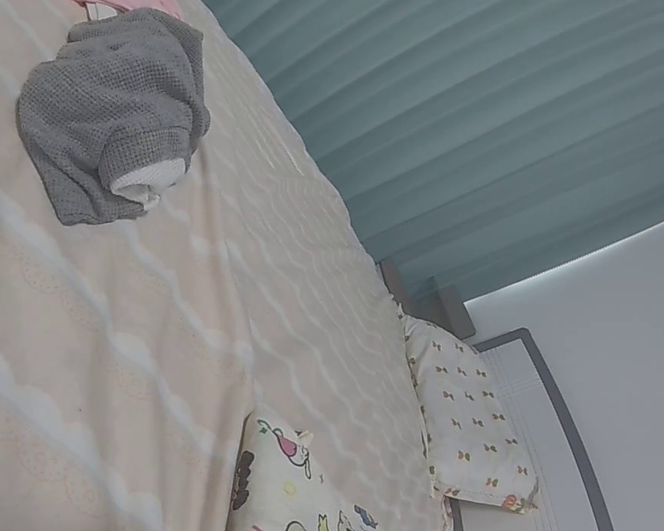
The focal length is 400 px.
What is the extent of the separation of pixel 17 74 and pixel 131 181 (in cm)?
12.8

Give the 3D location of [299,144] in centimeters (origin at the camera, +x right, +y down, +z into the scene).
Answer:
(-8.1, -34.9, 116.7)

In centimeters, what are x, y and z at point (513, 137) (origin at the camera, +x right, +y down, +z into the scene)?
(71.3, -50.0, 157.1)

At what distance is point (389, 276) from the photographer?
1837mm

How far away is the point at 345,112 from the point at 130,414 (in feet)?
4.84

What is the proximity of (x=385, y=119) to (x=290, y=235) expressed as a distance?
1054mm

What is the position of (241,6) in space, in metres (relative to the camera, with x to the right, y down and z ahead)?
(-0.245, -0.900, 1.271)

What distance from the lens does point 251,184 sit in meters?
0.58

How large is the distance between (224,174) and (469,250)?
1544 millimetres

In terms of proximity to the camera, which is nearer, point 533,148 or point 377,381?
point 377,381

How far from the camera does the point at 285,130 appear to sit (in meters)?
1.08

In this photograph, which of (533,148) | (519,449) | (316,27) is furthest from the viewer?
(533,148)

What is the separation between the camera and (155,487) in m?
0.17

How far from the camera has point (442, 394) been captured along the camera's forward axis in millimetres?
1173

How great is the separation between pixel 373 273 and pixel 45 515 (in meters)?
1.24

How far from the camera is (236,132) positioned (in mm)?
634

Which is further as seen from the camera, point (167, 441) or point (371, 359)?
point (371, 359)

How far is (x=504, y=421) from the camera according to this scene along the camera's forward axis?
1255mm

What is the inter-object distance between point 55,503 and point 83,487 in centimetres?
1.7

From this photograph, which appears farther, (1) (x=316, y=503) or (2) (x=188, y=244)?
(2) (x=188, y=244)

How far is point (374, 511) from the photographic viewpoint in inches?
18.81

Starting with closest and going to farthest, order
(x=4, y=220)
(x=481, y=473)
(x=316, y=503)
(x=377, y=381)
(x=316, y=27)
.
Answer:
1. (x=4, y=220)
2. (x=316, y=503)
3. (x=377, y=381)
4. (x=481, y=473)
5. (x=316, y=27)

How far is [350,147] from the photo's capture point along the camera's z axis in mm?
1577
